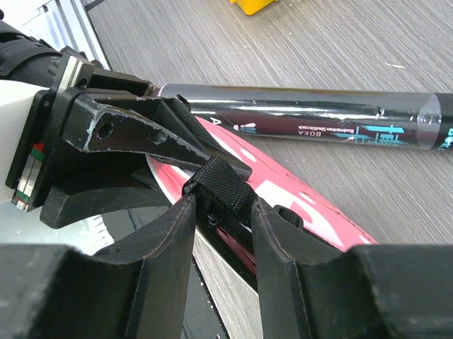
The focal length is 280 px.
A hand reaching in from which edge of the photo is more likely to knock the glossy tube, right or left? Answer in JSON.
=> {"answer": "right"}
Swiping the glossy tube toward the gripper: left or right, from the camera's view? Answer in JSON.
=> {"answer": "left"}
